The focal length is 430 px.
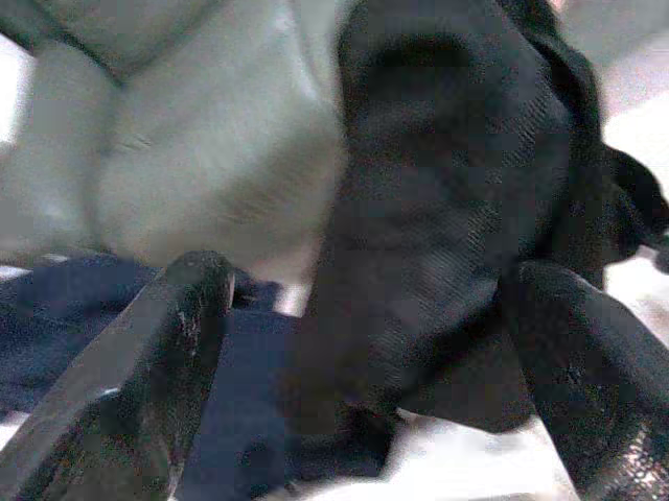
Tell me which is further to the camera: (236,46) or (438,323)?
(236,46)

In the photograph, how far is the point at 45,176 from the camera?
2.784 ft

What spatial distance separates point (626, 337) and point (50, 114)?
109.4cm

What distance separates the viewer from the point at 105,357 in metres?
0.06

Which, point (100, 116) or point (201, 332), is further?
point (100, 116)

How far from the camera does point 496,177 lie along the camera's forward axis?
0.10 m

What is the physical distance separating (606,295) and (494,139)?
0.04m

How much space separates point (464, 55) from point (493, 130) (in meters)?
0.02

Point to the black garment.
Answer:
(459, 209)

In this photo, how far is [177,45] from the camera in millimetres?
947

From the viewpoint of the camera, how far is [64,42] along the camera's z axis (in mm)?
981

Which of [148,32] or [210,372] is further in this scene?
[148,32]

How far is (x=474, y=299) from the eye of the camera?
10.6cm

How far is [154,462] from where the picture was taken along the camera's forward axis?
6.5 centimetres

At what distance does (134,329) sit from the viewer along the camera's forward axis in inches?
2.58

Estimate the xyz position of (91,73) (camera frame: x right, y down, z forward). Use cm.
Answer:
(-55.9, -40.2, 95.7)

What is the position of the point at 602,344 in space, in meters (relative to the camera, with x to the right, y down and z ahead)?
(0.042, 0.015, 0.066)

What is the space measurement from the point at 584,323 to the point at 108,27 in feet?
3.70
